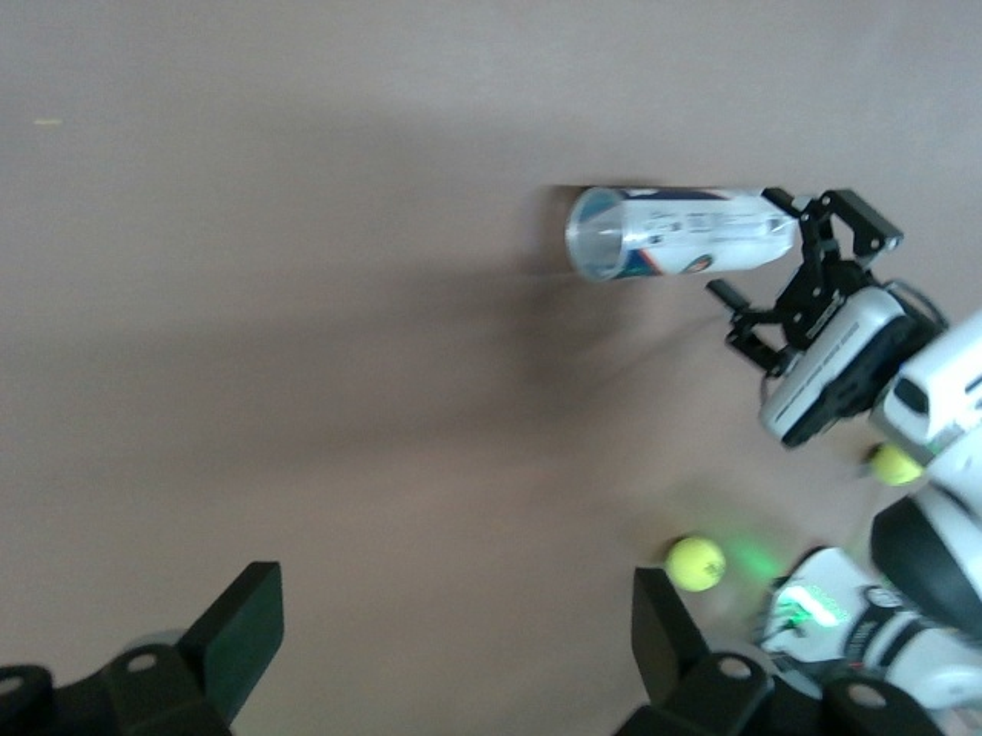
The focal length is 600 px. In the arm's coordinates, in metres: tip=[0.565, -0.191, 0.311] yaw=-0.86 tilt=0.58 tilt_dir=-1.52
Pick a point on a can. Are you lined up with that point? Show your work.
Can: at (625, 233)
Where the gripper would land: (272, 301)
Gap right in the picture ≈ 0.254 m
Gap up in the picture ≈ 0.031 m
Picture right, in the arm's axes = (cos(yaw), sin(yaw)) = (cos(-0.86), sin(-0.86)) = (0.652, -0.758)
Picture up, in the arm's axes = (-sin(yaw), cos(yaw)) = (0.758, 0.652)
Move = gap right × picture right + gap up × picture up = 0.254 × (0.652, -0.758) + 0.031 × (0.758, 0.652) = (0.189, -0.172) m
Target = tip + move = (0.565, -0.191) + (0.189, -0.172) = (0.754, -0.363) m
Distance to move = √(0.189² + (-0.172)²) = 0.256 m
Lined up (within 0.02 m)? 0.256 ≥ 0.02, so no
